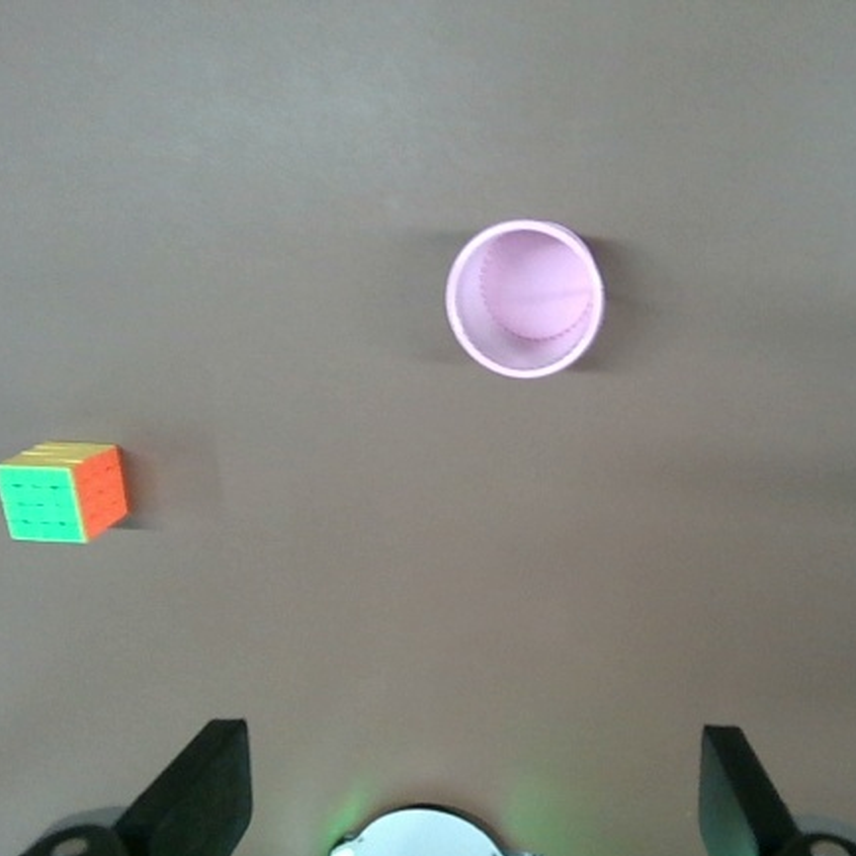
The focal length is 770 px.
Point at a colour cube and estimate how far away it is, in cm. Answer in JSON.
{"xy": [64, 493], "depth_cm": 55.9}
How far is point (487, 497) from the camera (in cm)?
59.2
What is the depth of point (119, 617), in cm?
66.2
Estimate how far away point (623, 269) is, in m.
0.53
